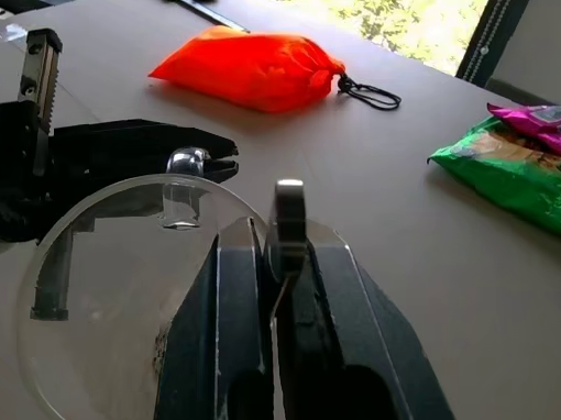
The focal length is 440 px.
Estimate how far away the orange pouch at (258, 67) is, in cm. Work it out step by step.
Physical size ≈ 17.0 cm
Endpoints: (181, 47), (330, 86)
Size in the image = sqrt((330 - 181)^2 + (86 - 47)^2) = 154 px
Depth = focal length * physical size / size in the image = 440 * 17.0 / 154 = 48.6 cm
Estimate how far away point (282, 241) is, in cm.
6.8
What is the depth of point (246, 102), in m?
0.462
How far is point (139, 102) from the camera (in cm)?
47.1
